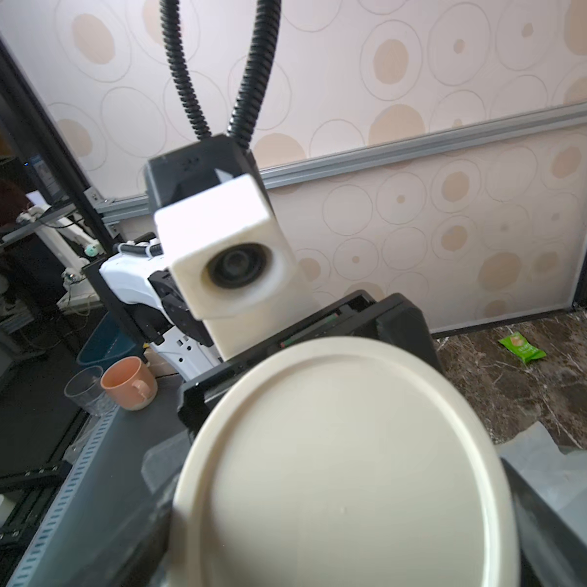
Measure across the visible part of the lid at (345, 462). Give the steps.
Actual span: about 7.5 cm
Opposite edges: (186, 462), (499, 462)
Apparent span = 499 - 186 = 313 px
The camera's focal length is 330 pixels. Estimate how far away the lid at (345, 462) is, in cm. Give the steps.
Distance from the camera = focal length * actual span / apparent span = 330 * 7.5 / 313 = 7.9 cm
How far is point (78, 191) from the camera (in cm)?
58.9
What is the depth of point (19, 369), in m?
2.264
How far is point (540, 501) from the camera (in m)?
0.075
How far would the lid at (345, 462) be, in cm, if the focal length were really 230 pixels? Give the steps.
Distance from the camera = focal length * actual span / apparent span = 230 * 7.5 / 313 = 5.5 cm
